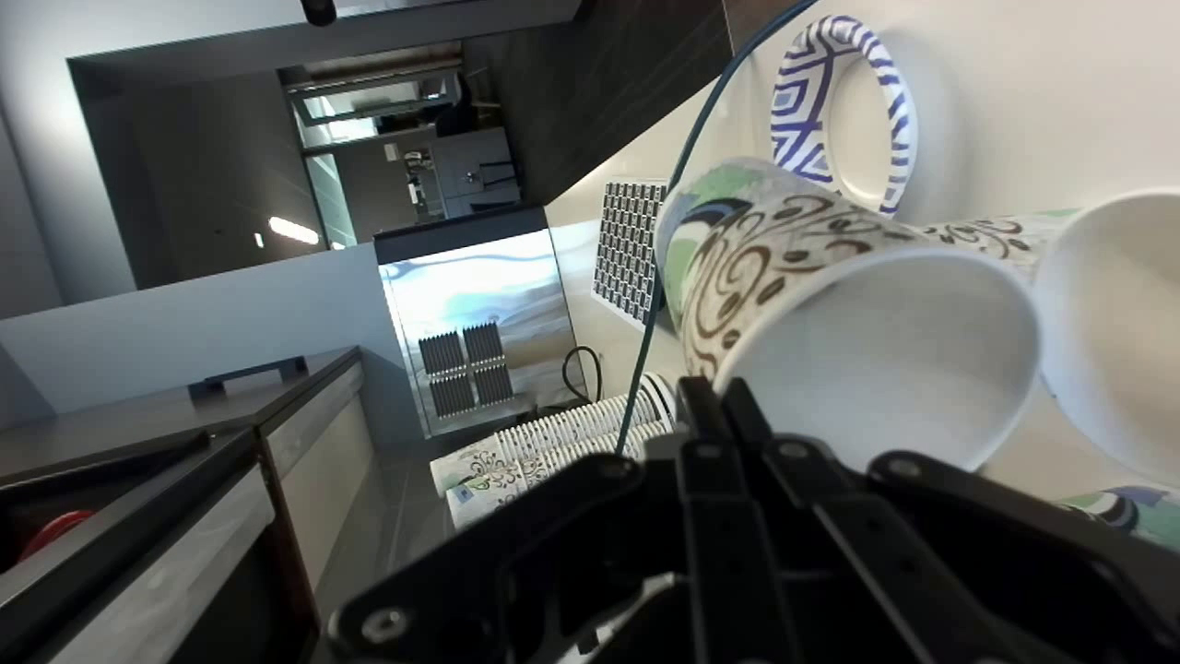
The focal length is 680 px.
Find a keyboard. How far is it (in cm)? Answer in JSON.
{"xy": [624, 264], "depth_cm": 103.6}
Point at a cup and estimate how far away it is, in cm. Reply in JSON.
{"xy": [1108, 270], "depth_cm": 22.0}
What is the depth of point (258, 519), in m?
0.936
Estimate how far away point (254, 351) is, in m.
2.175
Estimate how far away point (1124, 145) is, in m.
0.303
